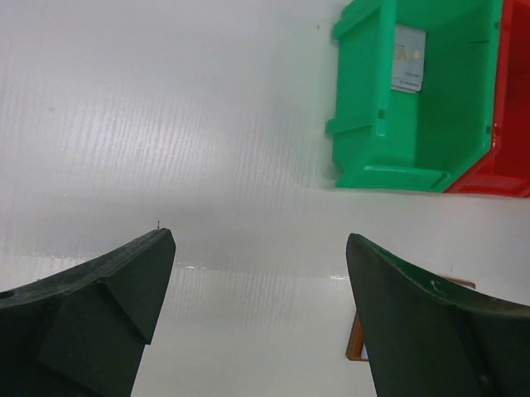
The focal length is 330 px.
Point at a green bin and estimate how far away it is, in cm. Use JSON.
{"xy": [398, 140], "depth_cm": 33.6}
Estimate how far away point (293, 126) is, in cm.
29.9
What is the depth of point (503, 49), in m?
0.272
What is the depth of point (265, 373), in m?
0.304
